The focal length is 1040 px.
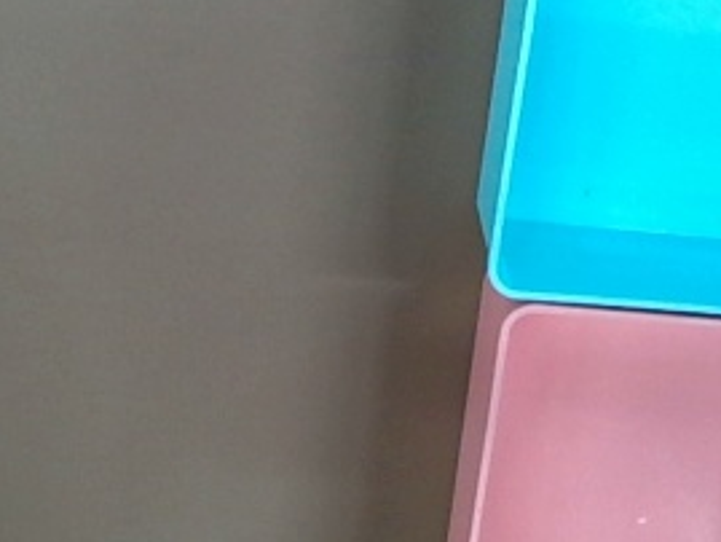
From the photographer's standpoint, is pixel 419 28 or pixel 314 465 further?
pixel 314 465

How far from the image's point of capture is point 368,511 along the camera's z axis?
631 mm

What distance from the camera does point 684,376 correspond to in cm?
60.9

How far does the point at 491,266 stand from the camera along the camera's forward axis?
0.476 metres

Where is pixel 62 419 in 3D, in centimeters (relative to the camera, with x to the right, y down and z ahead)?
(-17.4, 8.6, 60.3)

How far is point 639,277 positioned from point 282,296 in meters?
0.193

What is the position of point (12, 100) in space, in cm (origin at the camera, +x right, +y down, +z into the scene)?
(-18.7, -9.1, 54.2)

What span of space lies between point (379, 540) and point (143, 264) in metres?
0.221

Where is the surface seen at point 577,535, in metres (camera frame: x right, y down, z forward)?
(0.129, 0.158, 0.639)

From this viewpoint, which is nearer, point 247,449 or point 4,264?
point 4,264

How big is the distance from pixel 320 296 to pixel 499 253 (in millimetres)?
138

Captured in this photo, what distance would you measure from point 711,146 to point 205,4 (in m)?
0.282

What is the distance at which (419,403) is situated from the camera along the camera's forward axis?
1.997 ft

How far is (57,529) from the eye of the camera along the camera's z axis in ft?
2.054

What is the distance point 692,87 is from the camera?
557mm

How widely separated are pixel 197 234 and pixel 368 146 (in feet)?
0.349

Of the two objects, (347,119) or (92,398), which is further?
(92,398)

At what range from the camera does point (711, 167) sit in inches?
22.47

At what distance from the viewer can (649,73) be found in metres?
0.554

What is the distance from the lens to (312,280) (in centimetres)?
58.2

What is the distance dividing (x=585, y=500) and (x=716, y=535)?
0.277 feet
